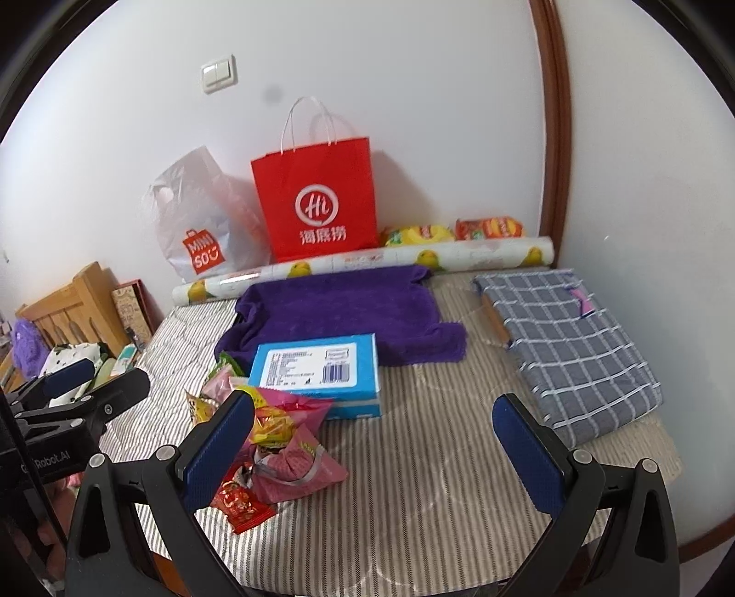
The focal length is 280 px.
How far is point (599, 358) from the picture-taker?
12.45 inches

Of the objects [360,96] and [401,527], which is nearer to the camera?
[401,527]

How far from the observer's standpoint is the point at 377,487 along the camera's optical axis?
0.254m

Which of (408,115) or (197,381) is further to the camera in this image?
(408,115)

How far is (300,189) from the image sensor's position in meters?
0.493

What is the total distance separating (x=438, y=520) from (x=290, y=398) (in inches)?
7.81

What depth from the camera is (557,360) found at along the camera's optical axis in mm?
321

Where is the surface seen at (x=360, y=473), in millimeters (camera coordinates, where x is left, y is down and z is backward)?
(14, 172, -269)

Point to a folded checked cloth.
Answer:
(569,340)

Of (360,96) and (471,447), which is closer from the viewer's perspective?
(471,447)

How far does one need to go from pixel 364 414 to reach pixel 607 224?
632 mm

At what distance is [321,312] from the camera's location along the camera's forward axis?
495 mm

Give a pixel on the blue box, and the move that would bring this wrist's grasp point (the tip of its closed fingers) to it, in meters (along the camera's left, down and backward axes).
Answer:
(317, 372), offset (0.065, 0.032, -0.183)

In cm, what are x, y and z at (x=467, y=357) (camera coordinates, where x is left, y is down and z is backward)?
(-13.5, 6.4, -38.8)

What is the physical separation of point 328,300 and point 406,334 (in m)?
0.177

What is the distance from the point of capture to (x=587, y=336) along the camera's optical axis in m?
0.353

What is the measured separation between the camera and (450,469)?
261mm

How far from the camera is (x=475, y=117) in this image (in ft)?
1.691

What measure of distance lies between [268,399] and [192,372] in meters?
0.239
